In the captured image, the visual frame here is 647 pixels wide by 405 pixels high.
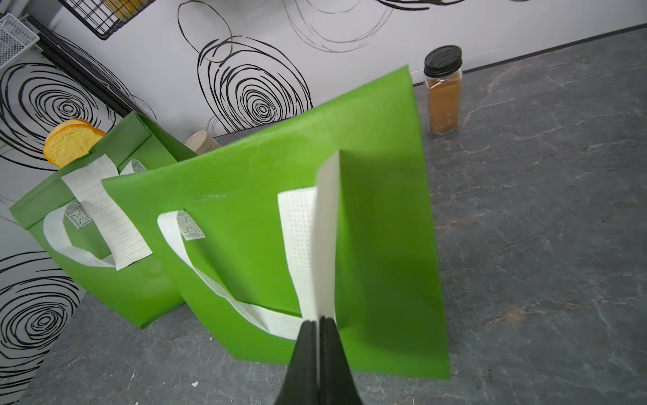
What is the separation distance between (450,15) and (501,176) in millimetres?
265

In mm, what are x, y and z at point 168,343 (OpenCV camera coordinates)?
(-249, 222, 380)

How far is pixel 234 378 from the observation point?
0.304 meters

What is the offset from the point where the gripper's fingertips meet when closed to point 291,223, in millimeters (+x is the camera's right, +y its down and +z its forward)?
(-15, -39, 28)

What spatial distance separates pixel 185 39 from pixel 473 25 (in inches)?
22.80

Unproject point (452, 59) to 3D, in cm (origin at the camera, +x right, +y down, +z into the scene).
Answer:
(16.6, -16.1, 27.7)

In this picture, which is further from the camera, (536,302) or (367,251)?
(536,302)

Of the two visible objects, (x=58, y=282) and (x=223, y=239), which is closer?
(x=223, y=239)

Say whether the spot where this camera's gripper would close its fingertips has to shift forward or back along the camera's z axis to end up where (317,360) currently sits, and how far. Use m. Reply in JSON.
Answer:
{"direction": "back", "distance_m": 0.022}

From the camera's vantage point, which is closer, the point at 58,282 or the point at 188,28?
the point at 188,28

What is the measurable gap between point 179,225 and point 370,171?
140mm

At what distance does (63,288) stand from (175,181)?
743 mm

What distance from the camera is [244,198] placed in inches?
5.20

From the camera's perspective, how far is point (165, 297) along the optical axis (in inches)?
13.67

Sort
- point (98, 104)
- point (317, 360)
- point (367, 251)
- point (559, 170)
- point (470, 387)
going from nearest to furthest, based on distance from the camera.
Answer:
point (317, 360)
point (367, 251)
point (470, 387)
point (559, 170)
point (98, 104)

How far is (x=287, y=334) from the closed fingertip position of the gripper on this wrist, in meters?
0.104

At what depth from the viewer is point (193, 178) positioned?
13.8 cm

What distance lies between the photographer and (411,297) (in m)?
0.127

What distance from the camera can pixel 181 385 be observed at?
1.086 feet

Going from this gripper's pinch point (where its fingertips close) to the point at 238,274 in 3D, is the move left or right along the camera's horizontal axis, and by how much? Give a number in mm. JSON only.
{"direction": "left", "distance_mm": 59}

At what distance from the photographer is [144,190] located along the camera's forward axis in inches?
6.23

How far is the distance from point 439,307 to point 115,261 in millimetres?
393

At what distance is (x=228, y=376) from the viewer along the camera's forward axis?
30.8 centimetres

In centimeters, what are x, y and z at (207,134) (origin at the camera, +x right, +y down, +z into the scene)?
(-26.6, -15.1, 54.9)

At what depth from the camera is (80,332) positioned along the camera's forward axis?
49.5 centimetres

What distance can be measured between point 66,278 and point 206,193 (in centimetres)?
75.7

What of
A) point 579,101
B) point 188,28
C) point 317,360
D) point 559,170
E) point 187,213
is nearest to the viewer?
point 317,360
